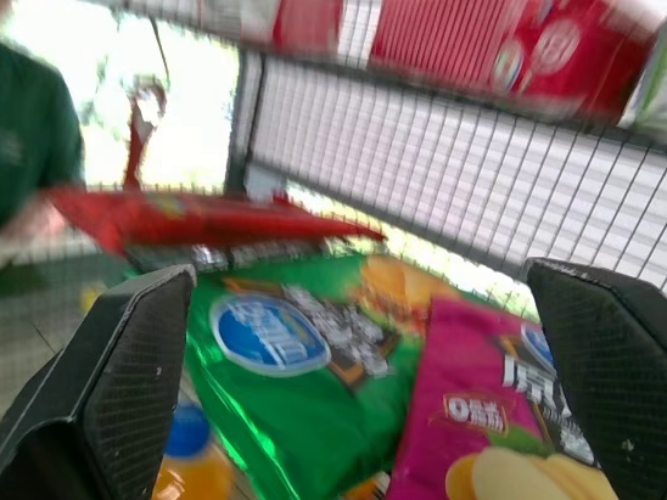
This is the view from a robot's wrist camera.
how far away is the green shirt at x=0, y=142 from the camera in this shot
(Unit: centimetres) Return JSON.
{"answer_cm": 82.8}
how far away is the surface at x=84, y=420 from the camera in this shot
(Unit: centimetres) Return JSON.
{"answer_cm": 5.7}
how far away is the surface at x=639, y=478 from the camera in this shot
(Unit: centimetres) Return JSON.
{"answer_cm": 7.1}
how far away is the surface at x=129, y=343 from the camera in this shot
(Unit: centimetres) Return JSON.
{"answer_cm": 6.9}
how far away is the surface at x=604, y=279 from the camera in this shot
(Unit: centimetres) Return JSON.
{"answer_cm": 8.3}
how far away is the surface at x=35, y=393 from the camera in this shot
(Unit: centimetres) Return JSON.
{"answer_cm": 6.0}
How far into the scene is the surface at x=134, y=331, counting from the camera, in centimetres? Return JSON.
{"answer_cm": 7.1}
